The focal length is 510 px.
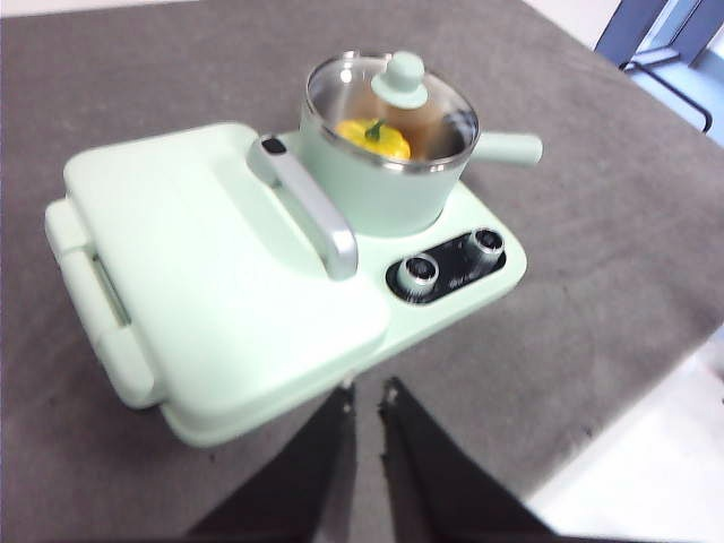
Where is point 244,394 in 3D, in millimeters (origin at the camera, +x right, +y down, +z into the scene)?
(-78, 76, 321)

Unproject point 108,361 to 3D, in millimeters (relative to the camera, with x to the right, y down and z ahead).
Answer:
(-168, 57, 331)

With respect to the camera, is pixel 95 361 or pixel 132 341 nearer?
pixel 132 341

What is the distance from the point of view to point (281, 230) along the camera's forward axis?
403mm

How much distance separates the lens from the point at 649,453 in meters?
0.461

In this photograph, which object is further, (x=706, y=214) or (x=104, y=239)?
(x=706, y=214)

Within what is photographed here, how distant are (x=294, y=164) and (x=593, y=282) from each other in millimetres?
370

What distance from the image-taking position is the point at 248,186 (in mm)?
426

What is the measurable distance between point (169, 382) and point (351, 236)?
0.154 meters

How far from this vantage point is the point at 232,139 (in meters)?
0.458

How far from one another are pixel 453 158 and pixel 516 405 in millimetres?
223

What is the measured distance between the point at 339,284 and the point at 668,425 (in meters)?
0.345

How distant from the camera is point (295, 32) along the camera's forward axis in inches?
30.00

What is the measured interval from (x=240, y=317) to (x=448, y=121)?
0.898 ft

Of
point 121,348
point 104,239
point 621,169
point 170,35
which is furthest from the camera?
point 621,169

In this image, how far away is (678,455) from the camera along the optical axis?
466mm

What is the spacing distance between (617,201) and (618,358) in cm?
25.8

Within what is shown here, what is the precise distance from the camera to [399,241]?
1.541ft

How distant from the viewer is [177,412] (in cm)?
32.4

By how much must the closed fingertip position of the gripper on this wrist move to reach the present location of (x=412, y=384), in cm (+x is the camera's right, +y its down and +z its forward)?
(3.5, 6.8, 32.4)

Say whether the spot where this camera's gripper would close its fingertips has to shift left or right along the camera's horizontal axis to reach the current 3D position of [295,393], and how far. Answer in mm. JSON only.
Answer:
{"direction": "left", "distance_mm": 52}

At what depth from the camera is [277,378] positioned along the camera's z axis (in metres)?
0.331

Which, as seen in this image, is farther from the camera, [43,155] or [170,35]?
[170,35]

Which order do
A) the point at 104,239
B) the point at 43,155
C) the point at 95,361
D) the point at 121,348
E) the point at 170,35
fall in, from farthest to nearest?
the point at 170,35 > the point at 43,155 > the point at 95,361 > the point at 104,239 > the point at 121,348

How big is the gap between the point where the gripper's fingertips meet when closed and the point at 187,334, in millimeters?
243

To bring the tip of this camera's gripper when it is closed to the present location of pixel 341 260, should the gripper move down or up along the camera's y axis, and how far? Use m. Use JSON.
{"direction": "up", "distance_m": 0.038}

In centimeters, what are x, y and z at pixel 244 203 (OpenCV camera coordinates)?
(-10.1, -5.6, 41.3)
